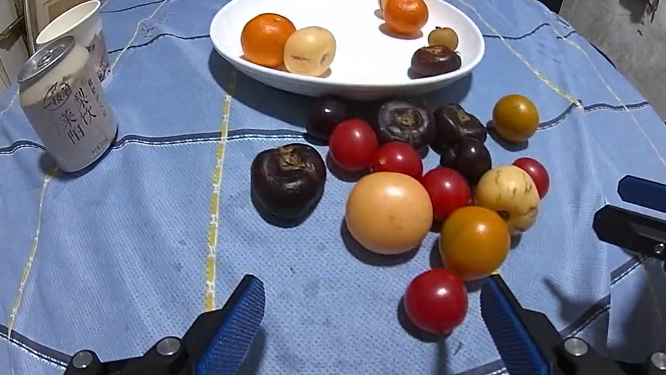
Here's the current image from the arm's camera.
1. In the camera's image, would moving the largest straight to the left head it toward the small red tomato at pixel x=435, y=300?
no
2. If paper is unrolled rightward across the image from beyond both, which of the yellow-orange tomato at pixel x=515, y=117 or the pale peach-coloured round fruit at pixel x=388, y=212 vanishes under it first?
the pale peach-coloured round fruit
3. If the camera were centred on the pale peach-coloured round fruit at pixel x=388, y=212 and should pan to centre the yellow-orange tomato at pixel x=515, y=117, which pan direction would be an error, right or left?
left
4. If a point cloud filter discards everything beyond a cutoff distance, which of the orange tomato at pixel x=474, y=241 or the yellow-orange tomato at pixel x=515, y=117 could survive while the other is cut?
the orange tomato
